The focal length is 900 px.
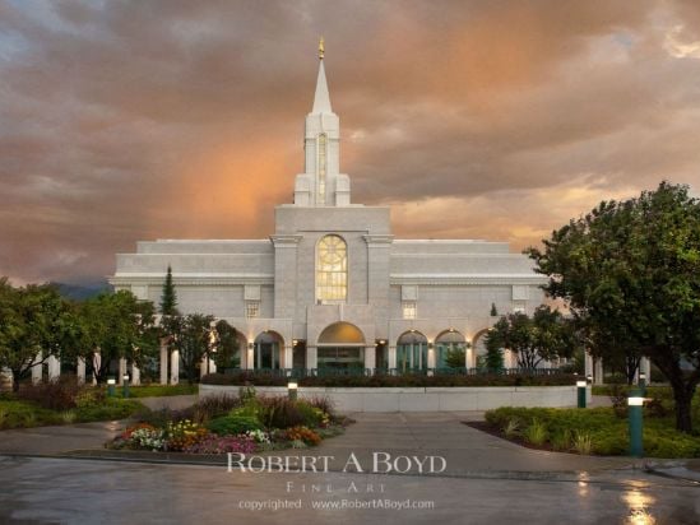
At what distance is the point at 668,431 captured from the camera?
21.9 meters

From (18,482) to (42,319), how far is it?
18510mm

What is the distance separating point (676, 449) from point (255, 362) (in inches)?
2295

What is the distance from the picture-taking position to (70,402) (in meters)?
30.0

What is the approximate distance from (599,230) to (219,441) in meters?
11.3

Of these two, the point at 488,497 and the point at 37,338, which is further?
the point at 37,338

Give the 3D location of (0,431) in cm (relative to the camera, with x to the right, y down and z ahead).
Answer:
(-1004, 486, 2577)

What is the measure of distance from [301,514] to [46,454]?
935cm

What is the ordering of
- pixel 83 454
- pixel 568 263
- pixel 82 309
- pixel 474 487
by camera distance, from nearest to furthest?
pixel 474 487 → pixel 83 454 → pixel 568 263 → pixel 82 309

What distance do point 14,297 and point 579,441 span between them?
21.8m

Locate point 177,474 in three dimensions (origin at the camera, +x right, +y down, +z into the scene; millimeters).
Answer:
(-3129, 3859, 16344)

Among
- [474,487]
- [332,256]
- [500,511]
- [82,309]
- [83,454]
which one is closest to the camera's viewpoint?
[500,511]

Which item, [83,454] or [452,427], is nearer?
[83,454]

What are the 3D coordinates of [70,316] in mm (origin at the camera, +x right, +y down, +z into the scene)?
(-10886, 2114, 34991)

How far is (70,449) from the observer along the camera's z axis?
67.5ft

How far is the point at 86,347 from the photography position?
118ft

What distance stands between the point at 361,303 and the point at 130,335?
24.3 metres

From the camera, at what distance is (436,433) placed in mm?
24978

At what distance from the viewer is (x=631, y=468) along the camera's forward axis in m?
17.8

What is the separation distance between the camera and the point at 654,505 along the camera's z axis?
13141 mm

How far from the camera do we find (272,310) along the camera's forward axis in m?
79.6

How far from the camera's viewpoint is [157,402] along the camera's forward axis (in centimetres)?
4274
